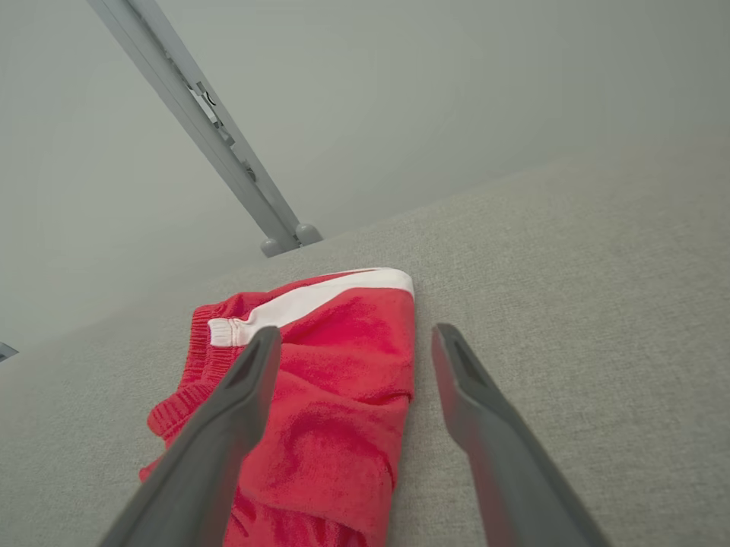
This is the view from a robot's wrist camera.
<question>How far does the camera sit from the spot at [91, 226] (inches)? Format: JSON</question>
<answer>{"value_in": 27.3}</answer>
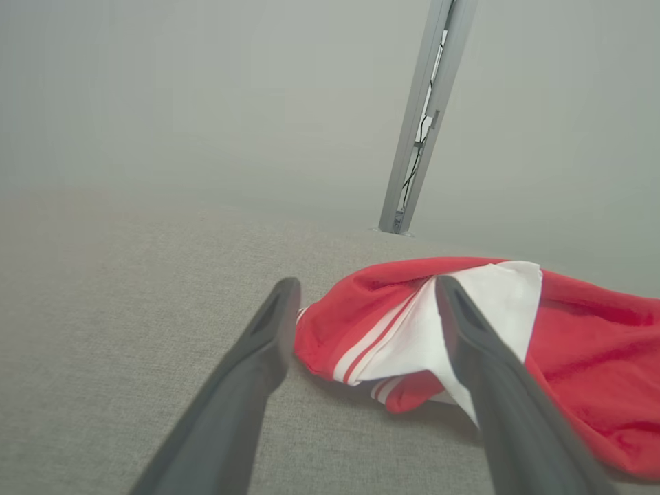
<question>How far does the camera sit from the spot at [598, 113] (inches)? Format: JSON</question>
<answer>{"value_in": 22.9}</answer>
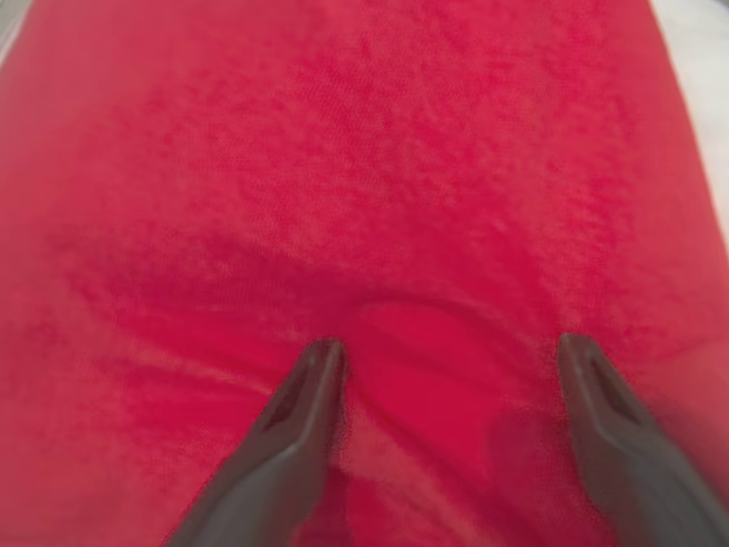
<question>How far does the camera sit from the spot at [649, 527] (inches)? Format: JSON</question>
<answer>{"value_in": 2.5}</answer>
